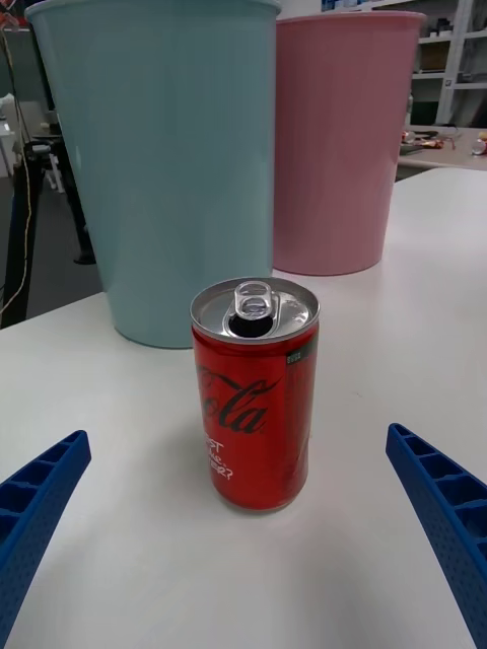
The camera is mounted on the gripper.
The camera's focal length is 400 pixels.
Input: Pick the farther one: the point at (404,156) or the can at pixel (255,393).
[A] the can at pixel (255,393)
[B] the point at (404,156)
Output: B
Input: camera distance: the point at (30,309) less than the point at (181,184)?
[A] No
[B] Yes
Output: A
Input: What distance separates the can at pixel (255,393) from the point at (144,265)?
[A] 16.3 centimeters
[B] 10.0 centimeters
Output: A
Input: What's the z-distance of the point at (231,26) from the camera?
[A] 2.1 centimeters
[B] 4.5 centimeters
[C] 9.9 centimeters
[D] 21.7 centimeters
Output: D
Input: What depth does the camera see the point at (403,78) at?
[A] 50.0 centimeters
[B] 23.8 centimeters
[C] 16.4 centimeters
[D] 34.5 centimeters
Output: D
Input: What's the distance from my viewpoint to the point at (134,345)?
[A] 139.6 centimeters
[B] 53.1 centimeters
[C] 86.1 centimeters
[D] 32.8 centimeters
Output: D
